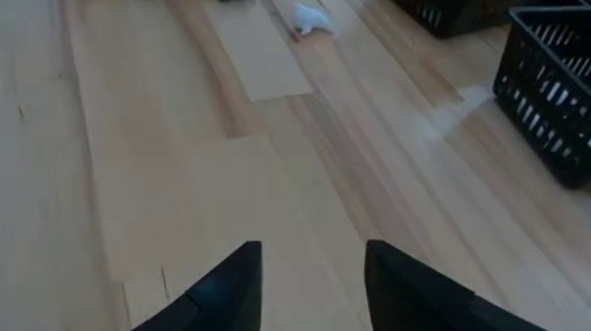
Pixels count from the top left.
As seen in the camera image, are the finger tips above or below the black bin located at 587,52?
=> below
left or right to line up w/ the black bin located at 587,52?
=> right
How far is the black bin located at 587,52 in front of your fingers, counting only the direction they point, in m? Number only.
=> 0.208
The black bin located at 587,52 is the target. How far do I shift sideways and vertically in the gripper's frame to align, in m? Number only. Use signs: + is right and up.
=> 0.206, 0.039
